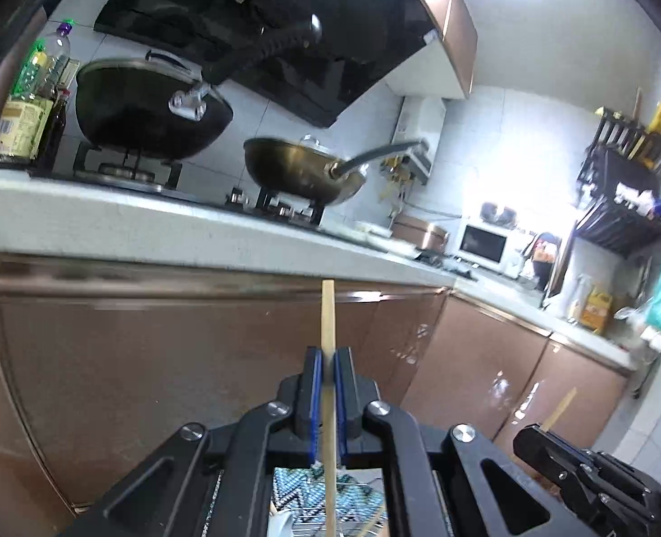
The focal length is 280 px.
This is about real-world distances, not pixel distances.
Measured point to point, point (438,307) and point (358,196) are 26.4 in apart.
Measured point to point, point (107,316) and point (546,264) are 64.5 in apart.
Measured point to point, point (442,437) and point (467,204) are 65.2 in apart.
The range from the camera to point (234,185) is 32.2 in.
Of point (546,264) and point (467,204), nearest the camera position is point (546,264).
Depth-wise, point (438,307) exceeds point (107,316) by 30.7 in.
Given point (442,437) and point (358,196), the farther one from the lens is point (358,196).
